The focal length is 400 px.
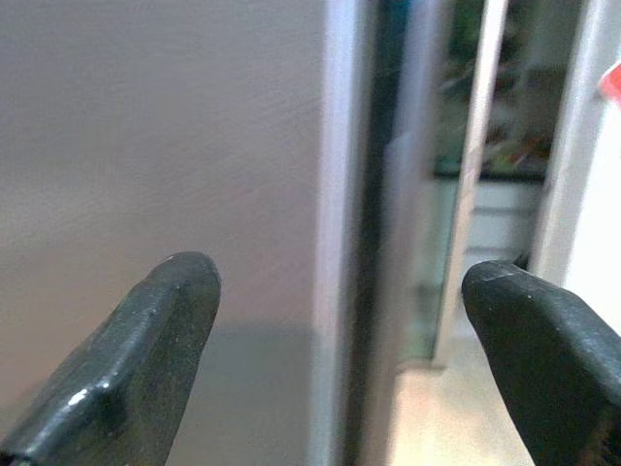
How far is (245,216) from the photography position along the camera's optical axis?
16.3 centimetres

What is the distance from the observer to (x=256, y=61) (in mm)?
145

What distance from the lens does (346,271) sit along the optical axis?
173mm

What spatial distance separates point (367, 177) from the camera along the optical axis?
160 mm

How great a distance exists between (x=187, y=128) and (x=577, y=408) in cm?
14.5

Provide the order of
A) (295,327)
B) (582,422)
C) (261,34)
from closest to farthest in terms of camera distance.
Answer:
(582,422), (261,34), (295,327)

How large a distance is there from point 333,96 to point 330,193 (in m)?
0.04

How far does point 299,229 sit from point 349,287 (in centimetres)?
3.6

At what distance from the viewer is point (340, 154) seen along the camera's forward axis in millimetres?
156

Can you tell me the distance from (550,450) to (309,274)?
11.4cm

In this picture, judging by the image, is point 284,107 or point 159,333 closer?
point 159,333

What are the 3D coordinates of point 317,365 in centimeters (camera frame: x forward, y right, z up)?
(18.8, 0.2, -6.3)

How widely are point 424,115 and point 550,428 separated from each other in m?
0.12

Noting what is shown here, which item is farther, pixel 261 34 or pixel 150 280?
pixel 261 34

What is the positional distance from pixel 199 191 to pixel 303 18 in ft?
0.25

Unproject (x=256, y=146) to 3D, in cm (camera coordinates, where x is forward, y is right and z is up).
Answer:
(15.4, -2.2, 3.4)

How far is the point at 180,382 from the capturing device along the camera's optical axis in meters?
0.07

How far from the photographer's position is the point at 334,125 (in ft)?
0.50

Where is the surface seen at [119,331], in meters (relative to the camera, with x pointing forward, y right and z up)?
(0.063, -0.031, -0.016)

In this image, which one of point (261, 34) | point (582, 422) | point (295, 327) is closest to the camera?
point (582, 422)

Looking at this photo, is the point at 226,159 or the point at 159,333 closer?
the point at 159,333

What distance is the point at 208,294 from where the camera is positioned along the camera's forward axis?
89 millimetres

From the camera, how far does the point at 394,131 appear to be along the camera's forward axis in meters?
0.15
